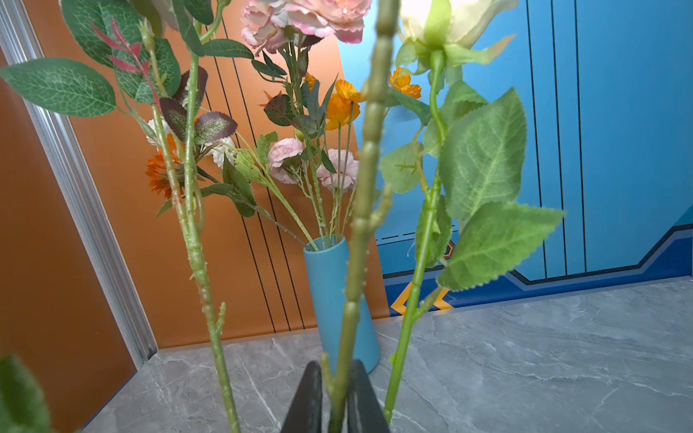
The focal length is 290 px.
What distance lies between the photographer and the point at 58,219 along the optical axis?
57.6cm

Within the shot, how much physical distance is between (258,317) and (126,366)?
0.335m

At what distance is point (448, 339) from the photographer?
1.736 ft

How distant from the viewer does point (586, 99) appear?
1.719 feet

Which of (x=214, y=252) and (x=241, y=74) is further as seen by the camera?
(x=214, y=252)

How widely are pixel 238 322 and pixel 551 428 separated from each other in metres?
0.603

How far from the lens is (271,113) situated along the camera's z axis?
297 millimetres

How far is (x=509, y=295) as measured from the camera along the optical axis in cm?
62.1

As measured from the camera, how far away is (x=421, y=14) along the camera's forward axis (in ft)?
0.533

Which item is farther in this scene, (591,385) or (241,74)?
(241,74)

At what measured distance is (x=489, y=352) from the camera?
0.483 m

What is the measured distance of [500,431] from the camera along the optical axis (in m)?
0.367

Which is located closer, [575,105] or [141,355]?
[575,105]

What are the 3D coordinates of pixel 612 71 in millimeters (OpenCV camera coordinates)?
(453, -232, 510)

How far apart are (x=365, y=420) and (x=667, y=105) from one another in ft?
2.427

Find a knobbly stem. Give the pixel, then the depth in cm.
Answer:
(370, 138), 6.9 cm

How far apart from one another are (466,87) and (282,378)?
531 millimetres

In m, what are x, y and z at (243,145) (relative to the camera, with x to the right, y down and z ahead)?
(-0.215, -0.138, 0.586)
